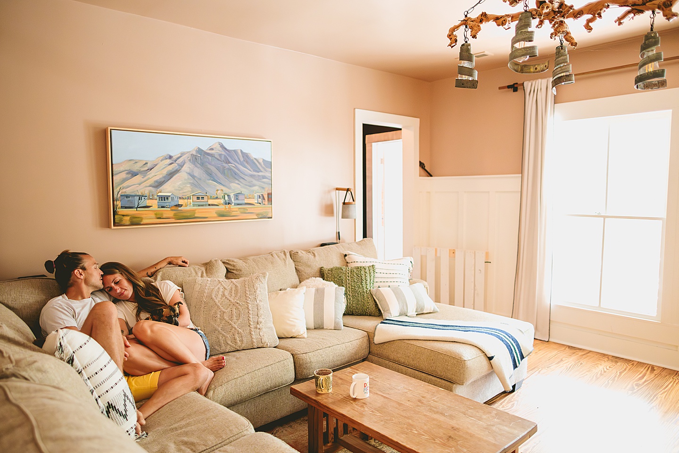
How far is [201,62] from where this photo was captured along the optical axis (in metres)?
3.28

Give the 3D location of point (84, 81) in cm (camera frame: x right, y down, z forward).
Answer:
(-161, -92, 280)

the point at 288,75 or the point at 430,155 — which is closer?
the point at 288,75

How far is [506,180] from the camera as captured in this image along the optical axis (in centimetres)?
436

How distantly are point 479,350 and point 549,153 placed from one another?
2.22m

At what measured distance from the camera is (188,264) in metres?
3.14

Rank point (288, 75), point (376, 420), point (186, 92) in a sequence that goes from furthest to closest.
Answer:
point (288, 75), point (186, 92), point (376, 420)

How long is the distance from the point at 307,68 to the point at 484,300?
9.59ft

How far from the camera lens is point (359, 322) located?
10.5 feet

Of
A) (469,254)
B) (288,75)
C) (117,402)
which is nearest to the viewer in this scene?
(117,402)

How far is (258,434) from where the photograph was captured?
1767 mm

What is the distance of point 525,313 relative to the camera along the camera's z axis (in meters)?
4.24

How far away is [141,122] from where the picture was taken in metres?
3.03

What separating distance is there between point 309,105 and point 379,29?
96 cm

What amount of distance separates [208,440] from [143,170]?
1967 millimetres

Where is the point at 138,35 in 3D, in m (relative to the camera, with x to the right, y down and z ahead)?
(-1.35, -1.29, 2.98)

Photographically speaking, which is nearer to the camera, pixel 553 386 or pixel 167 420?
pixel 167 420

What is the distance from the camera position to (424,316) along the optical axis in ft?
11.1

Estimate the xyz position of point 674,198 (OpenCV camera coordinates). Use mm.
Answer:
(2588, -216, 3412)

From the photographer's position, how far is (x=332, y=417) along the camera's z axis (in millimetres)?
2336

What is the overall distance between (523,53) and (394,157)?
13.2 feet

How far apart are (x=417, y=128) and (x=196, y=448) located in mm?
4027

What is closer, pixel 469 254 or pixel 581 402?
pixel 581 402
